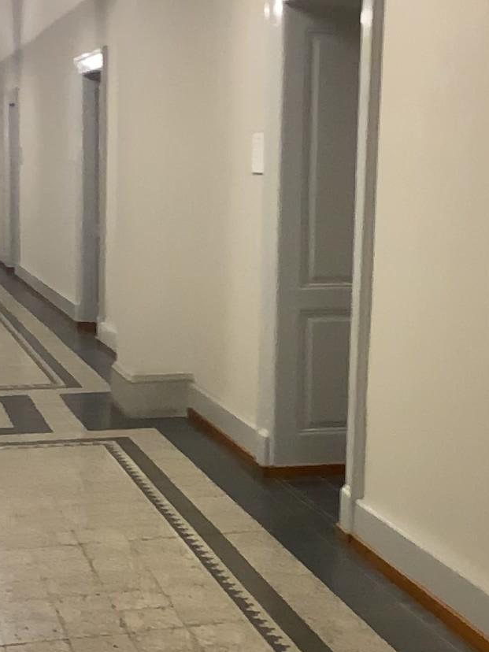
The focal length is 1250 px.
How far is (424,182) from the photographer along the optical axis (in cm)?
459

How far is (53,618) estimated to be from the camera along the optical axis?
13.9 feet

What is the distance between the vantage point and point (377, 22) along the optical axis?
16.3 ft

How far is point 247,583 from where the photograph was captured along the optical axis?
4.67 metres

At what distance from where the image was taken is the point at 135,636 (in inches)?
161

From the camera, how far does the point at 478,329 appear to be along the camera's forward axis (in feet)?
13.7
